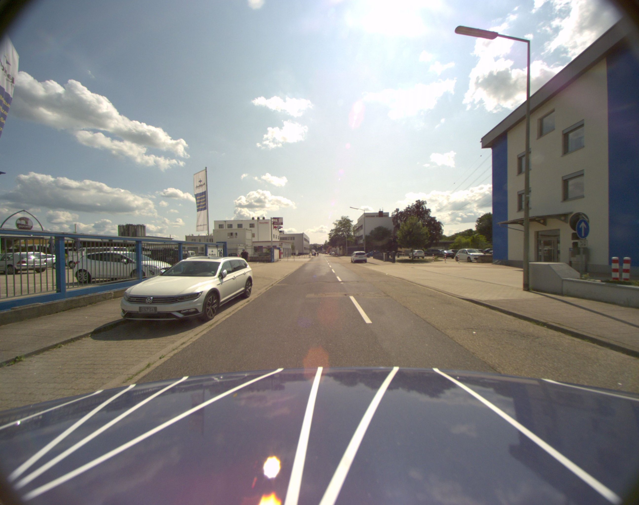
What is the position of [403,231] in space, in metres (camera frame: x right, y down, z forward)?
(10.35, -2.89, 27.90)

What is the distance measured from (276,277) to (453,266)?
14.4 metres

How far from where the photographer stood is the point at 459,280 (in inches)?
435

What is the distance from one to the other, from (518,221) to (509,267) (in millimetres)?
4049

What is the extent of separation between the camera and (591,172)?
43.1 feet

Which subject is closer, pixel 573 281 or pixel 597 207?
pixel 573 281

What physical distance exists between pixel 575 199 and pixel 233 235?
41.1 metres

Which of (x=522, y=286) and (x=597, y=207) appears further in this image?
(x=597, y=207)

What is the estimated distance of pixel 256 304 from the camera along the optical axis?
24.7ft

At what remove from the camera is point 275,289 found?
10819mm

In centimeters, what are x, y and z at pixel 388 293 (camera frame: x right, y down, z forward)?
(248, 141, 827)

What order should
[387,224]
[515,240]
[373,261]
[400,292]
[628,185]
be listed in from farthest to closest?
1. [387,224]
2. [373,261]
3. [515,240]
4. [628,185]
5. [400,292]

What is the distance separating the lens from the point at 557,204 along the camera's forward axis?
15283 millimetres

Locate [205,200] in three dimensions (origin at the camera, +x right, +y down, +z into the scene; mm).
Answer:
(-7585, -3591, 14799)

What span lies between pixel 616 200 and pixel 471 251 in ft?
43.1

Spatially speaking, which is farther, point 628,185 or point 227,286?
point 628,185

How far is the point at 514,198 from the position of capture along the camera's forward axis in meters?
19.0

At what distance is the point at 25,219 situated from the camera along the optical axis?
30.8m

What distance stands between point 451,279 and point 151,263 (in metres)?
15.2

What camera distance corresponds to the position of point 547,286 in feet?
23.5

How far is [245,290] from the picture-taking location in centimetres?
788

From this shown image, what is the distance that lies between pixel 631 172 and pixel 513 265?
8.39 metres

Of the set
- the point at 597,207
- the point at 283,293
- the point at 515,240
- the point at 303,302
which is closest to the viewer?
the point at 303,302
